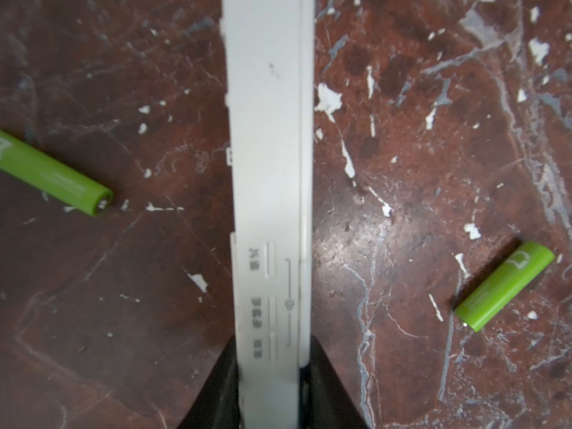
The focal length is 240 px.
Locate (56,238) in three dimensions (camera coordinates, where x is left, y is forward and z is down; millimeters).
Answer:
(87, 87, 8)

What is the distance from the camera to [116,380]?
0.102 meters

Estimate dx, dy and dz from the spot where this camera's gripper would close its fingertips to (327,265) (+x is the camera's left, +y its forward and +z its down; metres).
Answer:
(-0.023, 0.009, -0.030)

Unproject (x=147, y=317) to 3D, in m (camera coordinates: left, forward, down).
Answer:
(0.058, 0.098, 0.040)

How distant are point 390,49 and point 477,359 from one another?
139mm

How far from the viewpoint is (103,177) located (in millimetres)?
85

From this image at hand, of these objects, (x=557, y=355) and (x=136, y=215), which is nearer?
(x=136, y=215)

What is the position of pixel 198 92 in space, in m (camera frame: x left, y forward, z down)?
(0.031, 0.083, -0.040)

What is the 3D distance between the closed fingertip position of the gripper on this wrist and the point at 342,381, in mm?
46

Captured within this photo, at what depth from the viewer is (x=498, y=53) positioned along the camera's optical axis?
0.309 ft

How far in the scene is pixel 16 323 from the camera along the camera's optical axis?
0.091m

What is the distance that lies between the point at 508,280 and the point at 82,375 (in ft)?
0.609

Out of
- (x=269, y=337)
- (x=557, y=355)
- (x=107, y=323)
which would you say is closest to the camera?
(x=269, y=337)

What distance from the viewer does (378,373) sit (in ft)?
0.387

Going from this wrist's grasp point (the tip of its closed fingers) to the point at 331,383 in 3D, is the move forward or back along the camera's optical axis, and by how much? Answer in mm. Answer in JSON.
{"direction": "back", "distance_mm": 24}

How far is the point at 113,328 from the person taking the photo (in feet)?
0.318

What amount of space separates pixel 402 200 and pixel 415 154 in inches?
0.68

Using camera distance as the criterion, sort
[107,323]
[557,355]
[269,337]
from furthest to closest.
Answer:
[557,355] > [107,323] > [269,337]

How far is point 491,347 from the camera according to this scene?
123 mm

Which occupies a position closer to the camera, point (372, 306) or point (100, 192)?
point (100, 192)

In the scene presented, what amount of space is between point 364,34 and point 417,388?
0.149 m

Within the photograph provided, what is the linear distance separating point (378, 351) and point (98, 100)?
0.150 m

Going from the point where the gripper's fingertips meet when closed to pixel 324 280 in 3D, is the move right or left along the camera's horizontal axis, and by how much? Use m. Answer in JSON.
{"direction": "right", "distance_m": 0.022}

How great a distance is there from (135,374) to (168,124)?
0.101 metres

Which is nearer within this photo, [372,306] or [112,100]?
[112,100]

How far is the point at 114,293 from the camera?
9.4cm

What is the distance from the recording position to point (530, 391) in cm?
13.2
